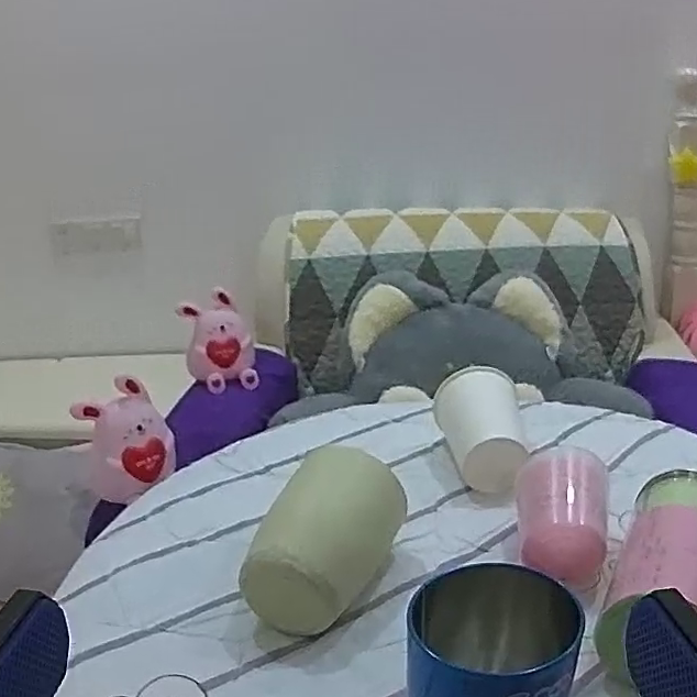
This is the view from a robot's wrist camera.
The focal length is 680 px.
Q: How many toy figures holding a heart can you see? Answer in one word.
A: Two
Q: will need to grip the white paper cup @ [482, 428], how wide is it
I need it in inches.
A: 2
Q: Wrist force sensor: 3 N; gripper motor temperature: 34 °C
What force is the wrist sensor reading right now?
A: The wrist force sensor reads 3 N.
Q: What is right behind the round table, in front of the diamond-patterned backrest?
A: A big grey plush toy with cream inner ears is there.
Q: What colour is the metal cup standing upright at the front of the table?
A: The metal cup is blue on the outside.
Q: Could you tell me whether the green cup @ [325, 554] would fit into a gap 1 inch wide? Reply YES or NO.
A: NO
